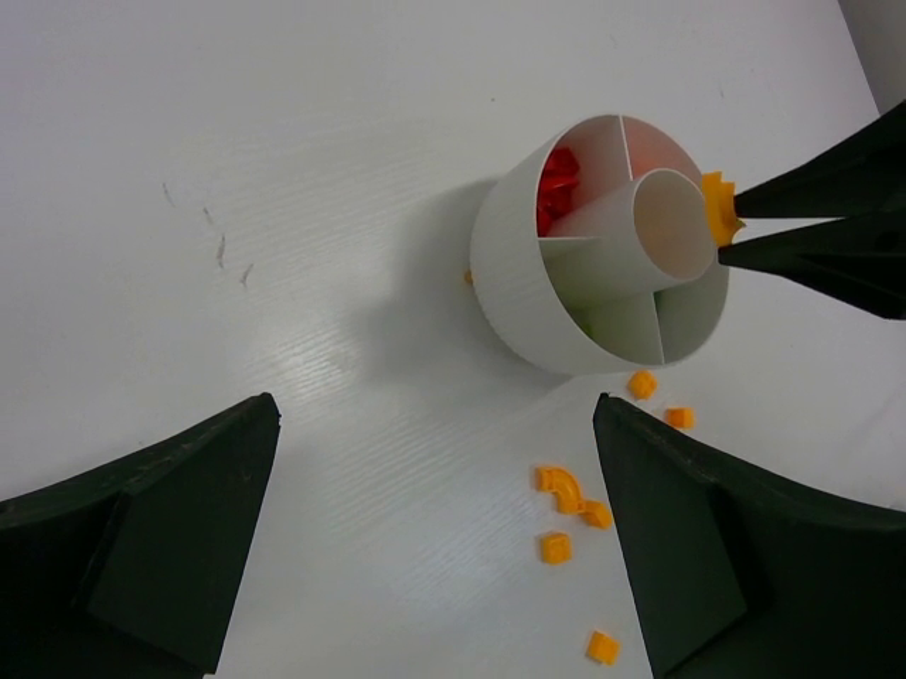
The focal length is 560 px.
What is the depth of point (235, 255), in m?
0.301
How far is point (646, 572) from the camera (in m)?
0.112
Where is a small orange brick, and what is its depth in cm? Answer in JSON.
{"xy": [643, 382], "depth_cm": 41.4}
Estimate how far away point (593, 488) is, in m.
0.389
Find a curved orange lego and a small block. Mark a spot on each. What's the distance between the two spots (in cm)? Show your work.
Curved orange lego: pixel (555, 480), depth: about 36.9 cm
Small block: pixel (602, 647), depth: about 36.8 cm
Difference across the image: about 11.6 cm
Depth difference = 36.9 - 36.8 = 0.1 cm
Straight-line distance = sqrt(difference across the image^2 + depth difference^2) = sqrt(11.6^2 + 0.1^2) = 11.6 cm
